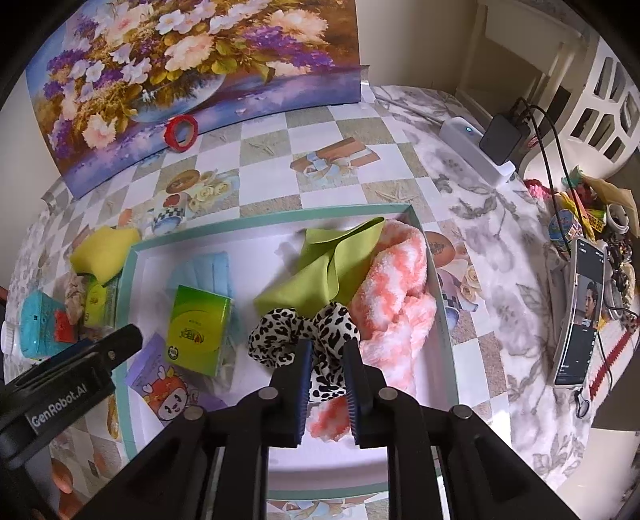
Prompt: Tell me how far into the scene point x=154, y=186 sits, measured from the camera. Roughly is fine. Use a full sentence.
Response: Relative to the camera, point x=154, y=186 sits at a depth of 27 cm.

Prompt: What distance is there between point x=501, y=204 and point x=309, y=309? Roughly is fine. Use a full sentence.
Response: The real-world distance between point x=501, y=204 and point x=309, y=309 is approximately 27 cm.

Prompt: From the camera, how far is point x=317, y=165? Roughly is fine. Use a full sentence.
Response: The picture puts point x=317, y=165 at a depth of 26 cm.

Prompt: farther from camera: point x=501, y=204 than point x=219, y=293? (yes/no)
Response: Yes

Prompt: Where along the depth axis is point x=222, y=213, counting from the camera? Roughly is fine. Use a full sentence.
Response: The camera depth at point x=222, y=213 is 24 cm.

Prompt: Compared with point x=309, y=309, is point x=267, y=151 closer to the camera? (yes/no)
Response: No

